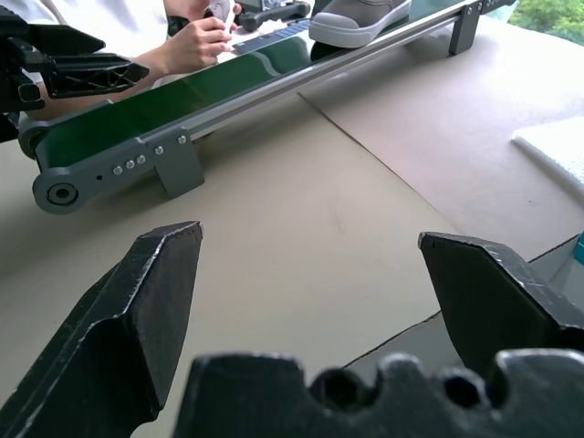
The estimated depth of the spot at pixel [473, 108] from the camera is 0.390 m.
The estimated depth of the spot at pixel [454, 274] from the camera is 0.085 m.
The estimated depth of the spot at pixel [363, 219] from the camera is 0.293 m.
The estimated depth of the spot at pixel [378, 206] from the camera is 0.301 m.
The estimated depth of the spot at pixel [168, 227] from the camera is 0.089 m.
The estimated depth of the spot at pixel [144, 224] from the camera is 0.316 m.
